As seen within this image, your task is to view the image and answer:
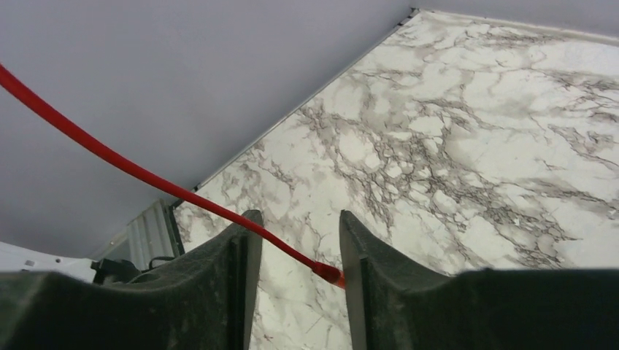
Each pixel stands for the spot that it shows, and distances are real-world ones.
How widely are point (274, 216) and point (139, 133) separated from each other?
12.61 inches

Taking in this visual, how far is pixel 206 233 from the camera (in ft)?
1.900

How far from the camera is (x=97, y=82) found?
21.04 inches

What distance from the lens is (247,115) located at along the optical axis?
69.9cm

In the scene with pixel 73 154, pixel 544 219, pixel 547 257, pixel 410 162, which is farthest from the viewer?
pixel 73 154

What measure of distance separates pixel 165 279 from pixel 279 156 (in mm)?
554

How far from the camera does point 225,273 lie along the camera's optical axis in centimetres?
8.1

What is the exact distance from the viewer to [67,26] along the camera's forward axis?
481mm

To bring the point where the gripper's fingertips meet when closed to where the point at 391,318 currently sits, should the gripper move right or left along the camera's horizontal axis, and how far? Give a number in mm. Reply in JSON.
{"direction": "right", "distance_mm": 18}

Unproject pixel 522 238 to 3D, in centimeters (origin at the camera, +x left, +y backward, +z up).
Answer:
(-23.5, -34.9, -6.9)

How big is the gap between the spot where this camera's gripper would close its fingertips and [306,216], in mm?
355

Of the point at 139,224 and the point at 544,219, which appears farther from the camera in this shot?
the point at 139,224

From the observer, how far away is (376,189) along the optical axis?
0.474 m

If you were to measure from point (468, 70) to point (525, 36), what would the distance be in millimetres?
108

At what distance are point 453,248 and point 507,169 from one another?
0.129m

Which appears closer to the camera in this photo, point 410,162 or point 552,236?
point 552,236

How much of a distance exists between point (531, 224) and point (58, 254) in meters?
0.848

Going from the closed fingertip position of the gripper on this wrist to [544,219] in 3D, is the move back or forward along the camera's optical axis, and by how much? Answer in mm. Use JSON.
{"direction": "forward", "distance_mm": 202}

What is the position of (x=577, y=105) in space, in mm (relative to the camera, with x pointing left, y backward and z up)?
(-353, -415, 95)

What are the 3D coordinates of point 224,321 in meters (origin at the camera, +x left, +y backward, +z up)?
(0.022, -0.080, -0.037)

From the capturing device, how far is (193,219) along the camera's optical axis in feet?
2.041

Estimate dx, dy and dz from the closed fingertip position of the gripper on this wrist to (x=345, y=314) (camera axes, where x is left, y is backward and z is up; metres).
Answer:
(-0.047, -0.236, -0.149)

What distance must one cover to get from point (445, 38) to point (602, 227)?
1.441 feet

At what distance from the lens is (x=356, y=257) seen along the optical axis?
0.292 ft

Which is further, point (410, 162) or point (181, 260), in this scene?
point (410, 162)

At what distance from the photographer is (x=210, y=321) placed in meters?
0.069

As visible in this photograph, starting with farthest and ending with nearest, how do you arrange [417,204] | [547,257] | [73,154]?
[73,154] > [417,204] > [547,257]
